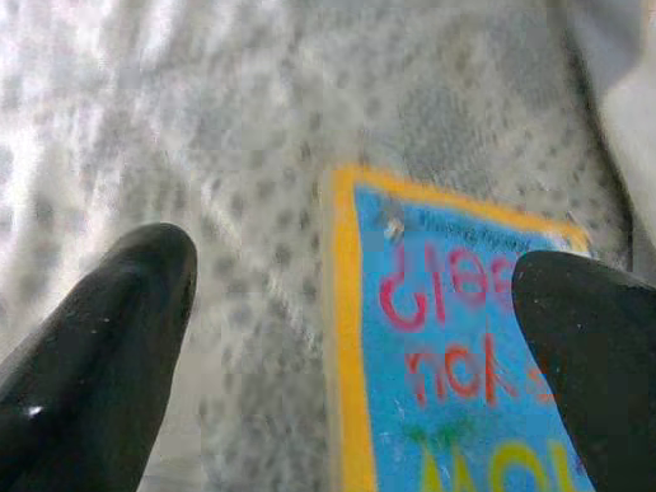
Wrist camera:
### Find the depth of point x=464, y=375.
around 19.8 centimetres

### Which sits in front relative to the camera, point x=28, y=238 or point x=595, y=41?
point x=28, y=238

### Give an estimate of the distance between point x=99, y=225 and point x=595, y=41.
around 34.4 centimetres

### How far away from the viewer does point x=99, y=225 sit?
around 17.3 centimetres

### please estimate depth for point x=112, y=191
around 18.0 centimetres

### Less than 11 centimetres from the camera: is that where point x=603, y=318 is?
yes

